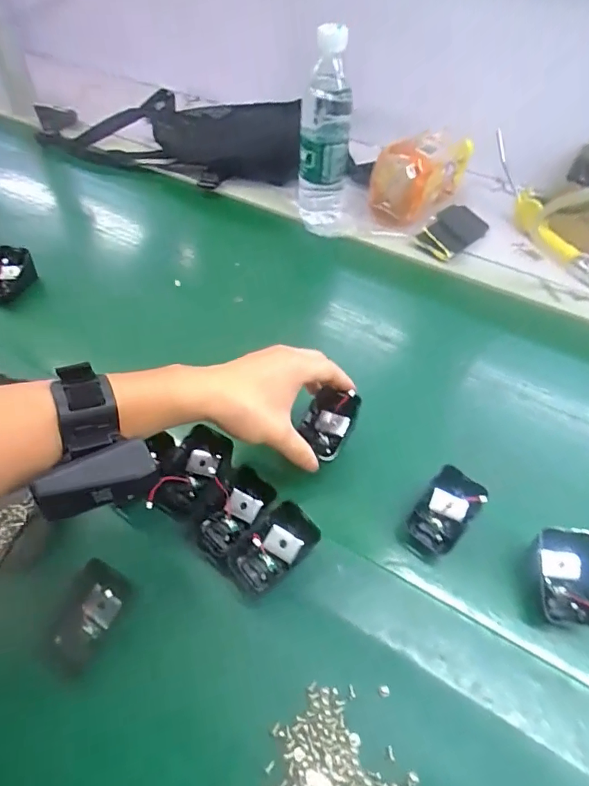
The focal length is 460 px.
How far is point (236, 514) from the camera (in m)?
0.374
